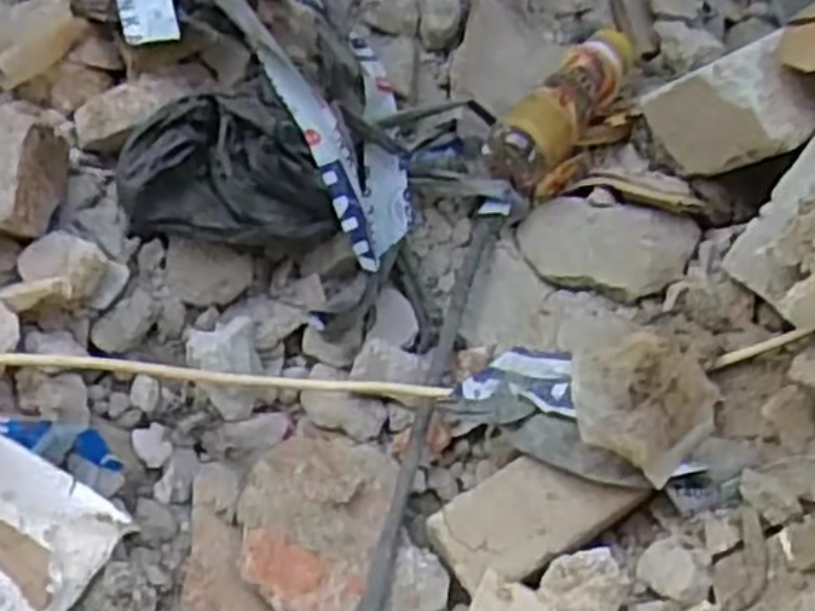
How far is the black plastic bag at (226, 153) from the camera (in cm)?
67.0
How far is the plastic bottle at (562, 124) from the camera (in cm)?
73.5
